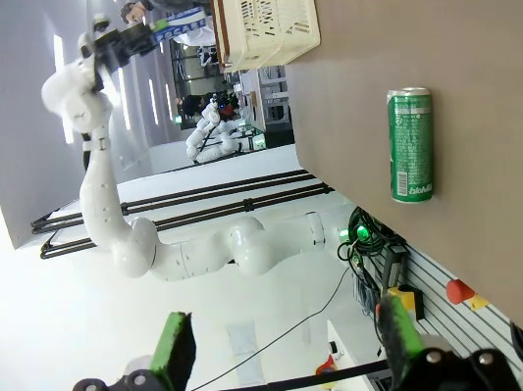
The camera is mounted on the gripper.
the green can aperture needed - 53 mm
